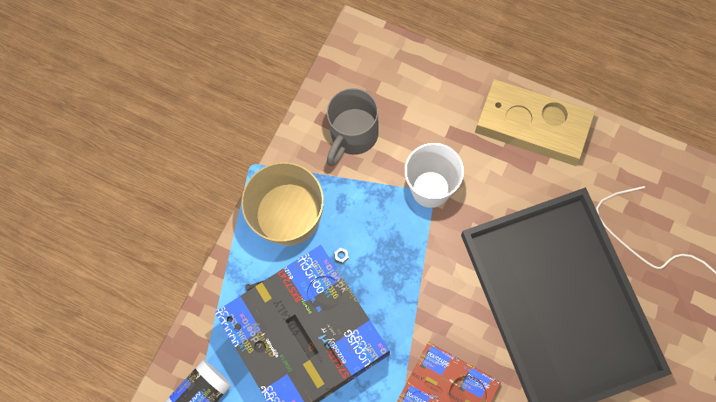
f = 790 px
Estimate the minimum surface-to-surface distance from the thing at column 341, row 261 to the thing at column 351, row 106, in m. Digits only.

0.125

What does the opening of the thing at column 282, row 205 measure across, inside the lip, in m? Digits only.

0.115

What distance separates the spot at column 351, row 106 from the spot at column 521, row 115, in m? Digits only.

0.264

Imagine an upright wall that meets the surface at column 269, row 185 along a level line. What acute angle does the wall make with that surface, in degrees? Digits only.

10

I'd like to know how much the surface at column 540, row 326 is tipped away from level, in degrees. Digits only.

0

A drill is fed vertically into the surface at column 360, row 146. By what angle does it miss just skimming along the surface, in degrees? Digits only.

0

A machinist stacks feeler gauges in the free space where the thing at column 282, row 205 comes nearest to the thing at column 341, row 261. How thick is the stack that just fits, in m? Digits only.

0.044

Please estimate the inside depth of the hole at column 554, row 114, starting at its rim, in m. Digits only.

0.017

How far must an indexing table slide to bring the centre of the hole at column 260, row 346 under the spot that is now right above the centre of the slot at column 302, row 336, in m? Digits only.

0.060

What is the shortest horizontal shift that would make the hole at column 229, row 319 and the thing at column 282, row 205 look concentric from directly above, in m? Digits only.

0.183

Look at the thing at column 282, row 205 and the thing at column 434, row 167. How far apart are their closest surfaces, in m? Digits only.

0.122

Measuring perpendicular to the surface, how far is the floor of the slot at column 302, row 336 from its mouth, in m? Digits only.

0.017

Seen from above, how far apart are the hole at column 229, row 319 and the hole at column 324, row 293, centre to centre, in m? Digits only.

0.138

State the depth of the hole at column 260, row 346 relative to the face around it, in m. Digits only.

0.009

